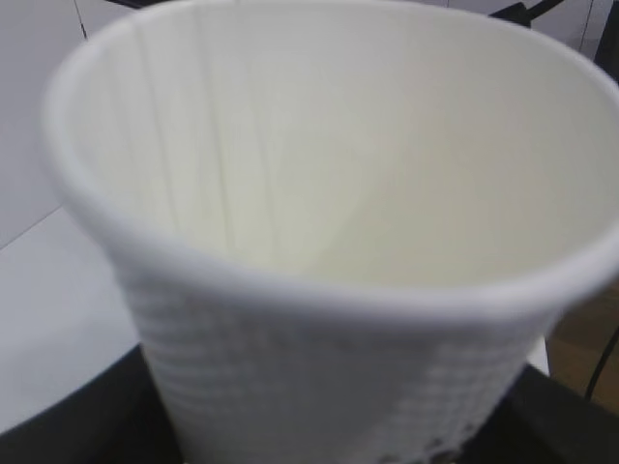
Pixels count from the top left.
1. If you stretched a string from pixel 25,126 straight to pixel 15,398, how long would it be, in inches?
They're about 12.3 inches apart.
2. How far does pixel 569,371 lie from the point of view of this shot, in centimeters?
Depth: 113.5 centimeters.
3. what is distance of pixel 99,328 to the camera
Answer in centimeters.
Its depth is about 44.7 centimeters.
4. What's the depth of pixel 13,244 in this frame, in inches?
Maybe 22.4 inches.
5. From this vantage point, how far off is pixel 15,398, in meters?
Looks like 0.383 meters.
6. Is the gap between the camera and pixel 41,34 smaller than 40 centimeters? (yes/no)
No.
